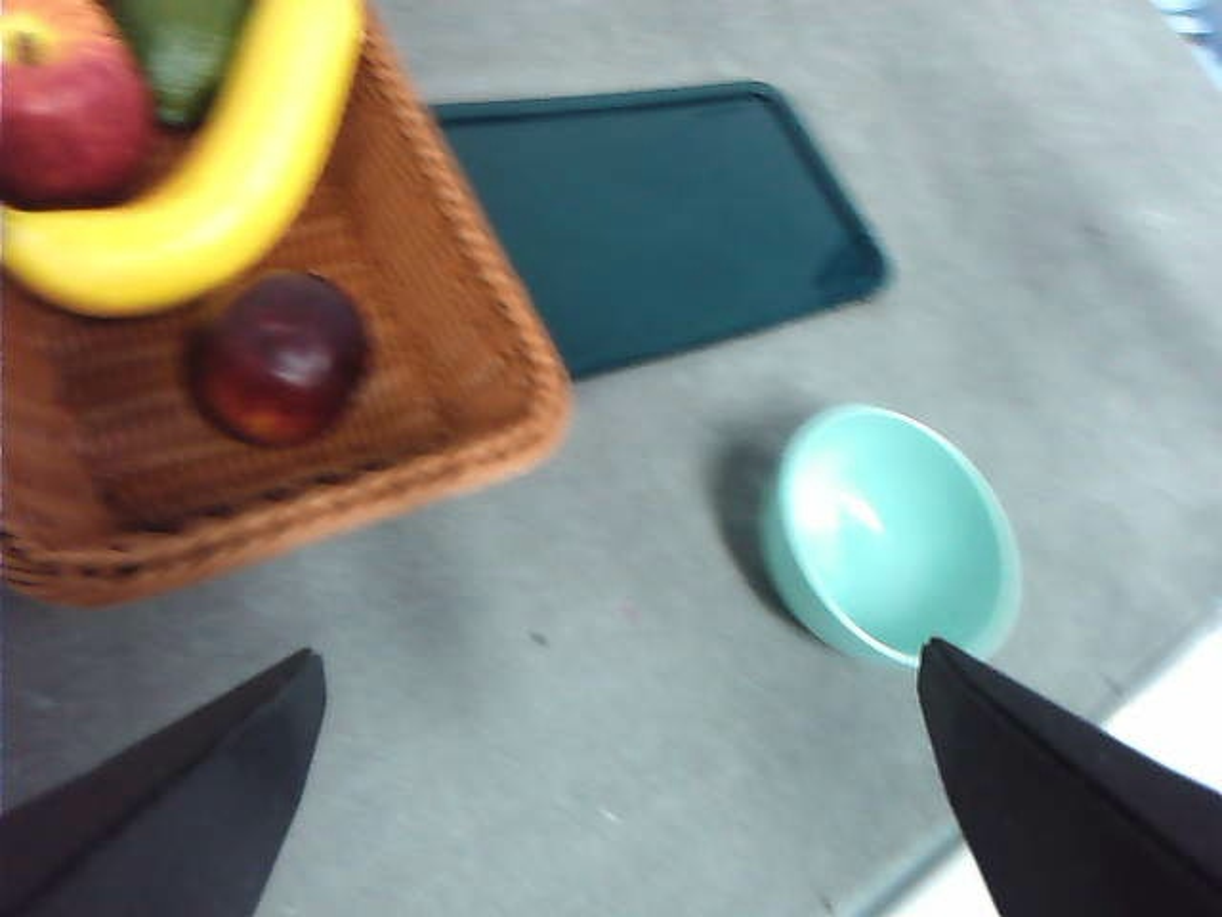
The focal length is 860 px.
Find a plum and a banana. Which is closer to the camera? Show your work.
Plum: at (279, 356), depth ≈ 29.4 cm
Banana: at (193, 182), depth ≈ 32.6 cm
Comparison: 29.4 < 32.6
Answer: plum
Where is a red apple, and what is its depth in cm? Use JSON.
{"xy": [67, 115], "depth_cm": 29.7}
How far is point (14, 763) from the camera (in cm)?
27.4
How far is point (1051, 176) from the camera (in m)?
0.66
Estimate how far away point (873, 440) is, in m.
0.42
